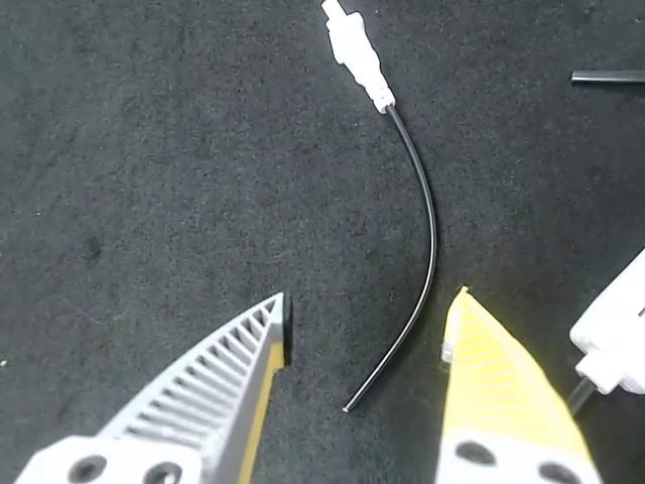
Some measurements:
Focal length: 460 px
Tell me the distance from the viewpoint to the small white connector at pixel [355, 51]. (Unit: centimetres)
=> 19.0 cm
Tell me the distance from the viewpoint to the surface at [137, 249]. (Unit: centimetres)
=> 18.9 cm
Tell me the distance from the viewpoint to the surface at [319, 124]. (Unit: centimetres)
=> 19.3 cm
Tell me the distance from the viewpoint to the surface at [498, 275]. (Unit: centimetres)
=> 16.7 cm
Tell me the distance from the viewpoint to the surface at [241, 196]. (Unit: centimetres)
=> 18.9 cm
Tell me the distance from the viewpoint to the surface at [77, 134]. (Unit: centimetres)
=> 20.9 cm
